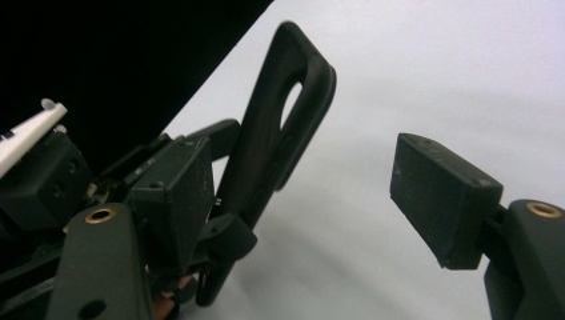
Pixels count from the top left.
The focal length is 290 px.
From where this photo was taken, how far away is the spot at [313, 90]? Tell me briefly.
Estimated at 0.111 m.
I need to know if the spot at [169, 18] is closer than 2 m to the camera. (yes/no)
yes
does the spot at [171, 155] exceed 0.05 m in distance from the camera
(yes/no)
yes
